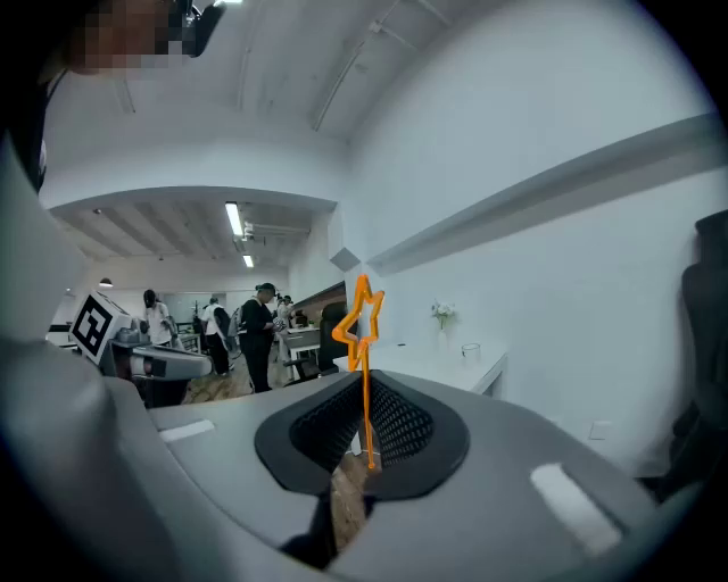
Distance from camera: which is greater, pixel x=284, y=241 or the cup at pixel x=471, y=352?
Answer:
pixel x=284, y=241
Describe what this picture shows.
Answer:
A wide-angle gripper view shows an orange star-topped stick at the black textured fingers, with a white table by the wall and several people standing in a room behind.
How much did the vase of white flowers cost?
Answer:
The photo doesn't show what the flowers or their vase cost, so I can't tell.
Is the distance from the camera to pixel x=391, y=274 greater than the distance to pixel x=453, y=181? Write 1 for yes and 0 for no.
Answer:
1
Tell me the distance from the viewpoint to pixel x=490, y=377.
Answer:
54 cm
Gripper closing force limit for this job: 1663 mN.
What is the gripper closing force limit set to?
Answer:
1663 mN.
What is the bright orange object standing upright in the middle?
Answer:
It is a thin stick with a hollow star shape at the top.
